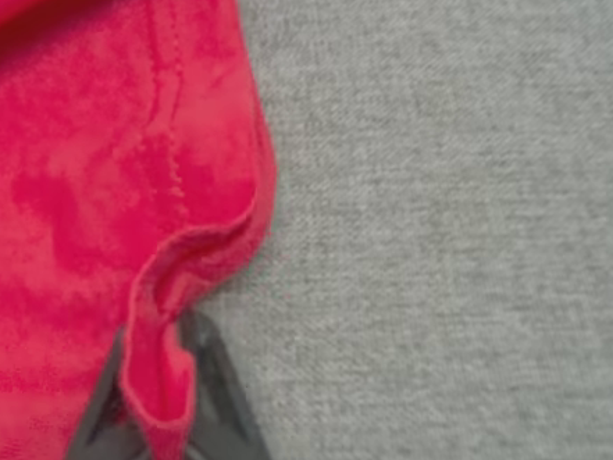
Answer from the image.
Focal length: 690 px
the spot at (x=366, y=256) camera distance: 4.0 in.
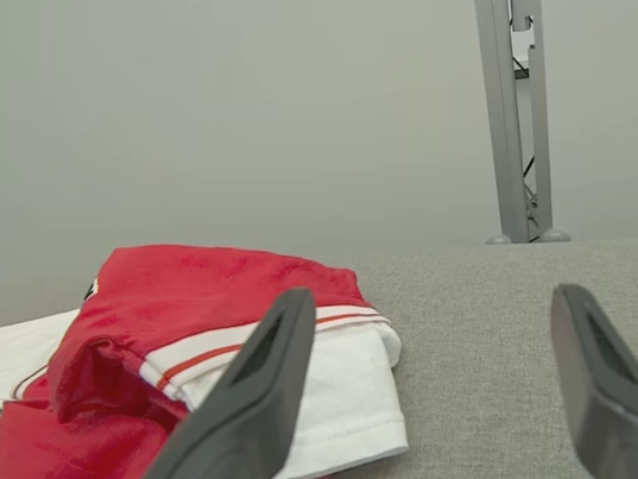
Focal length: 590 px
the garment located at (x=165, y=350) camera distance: 9.5 in.
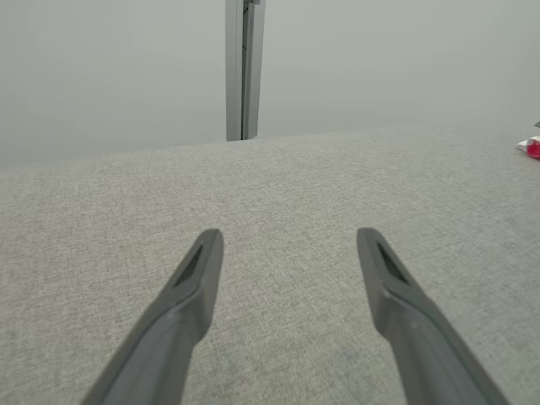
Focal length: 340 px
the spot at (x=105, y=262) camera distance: 6.7 in.
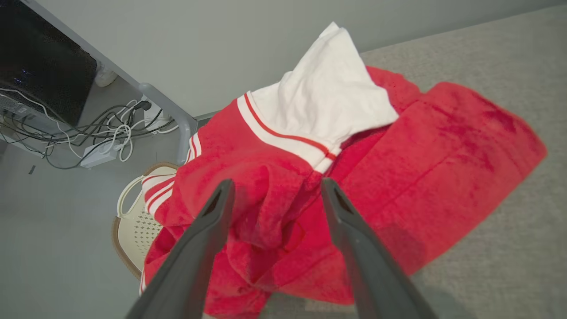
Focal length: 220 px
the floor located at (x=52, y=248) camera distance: 31.8 in.
